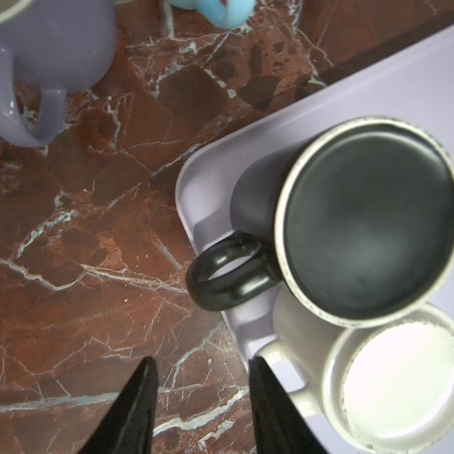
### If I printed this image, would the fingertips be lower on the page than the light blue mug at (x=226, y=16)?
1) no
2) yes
2) yes

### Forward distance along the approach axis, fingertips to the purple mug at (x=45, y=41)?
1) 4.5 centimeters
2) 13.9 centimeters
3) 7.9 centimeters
3) 7.9 centimeters

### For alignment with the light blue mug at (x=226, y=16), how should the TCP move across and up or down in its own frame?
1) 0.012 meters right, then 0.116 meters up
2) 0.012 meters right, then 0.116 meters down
1) 0.012 meters right, then 0.116 meters up

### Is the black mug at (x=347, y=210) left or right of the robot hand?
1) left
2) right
2) right

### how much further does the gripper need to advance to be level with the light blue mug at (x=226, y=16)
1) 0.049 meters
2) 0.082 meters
2) 0.082 meters

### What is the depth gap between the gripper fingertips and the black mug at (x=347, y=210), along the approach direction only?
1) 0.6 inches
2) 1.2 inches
2) 1.2 inches

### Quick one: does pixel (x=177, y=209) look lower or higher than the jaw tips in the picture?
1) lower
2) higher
2) higher

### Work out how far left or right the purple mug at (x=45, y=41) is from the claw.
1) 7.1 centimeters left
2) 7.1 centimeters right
1) 7.1 centimeters left

